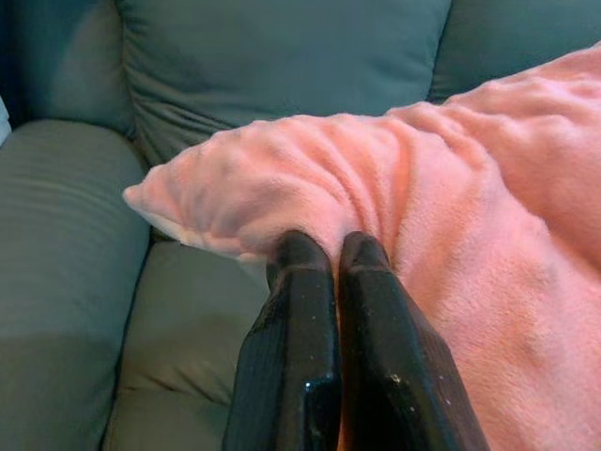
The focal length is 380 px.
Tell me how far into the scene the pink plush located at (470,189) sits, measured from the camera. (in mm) 117 millimeters
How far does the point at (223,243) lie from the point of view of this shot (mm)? 134 millimeters
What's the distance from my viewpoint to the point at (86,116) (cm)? 60.4 centimeters
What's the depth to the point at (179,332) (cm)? 50.2 centimeters
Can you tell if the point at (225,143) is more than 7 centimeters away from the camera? Yes
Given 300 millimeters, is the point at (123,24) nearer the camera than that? No
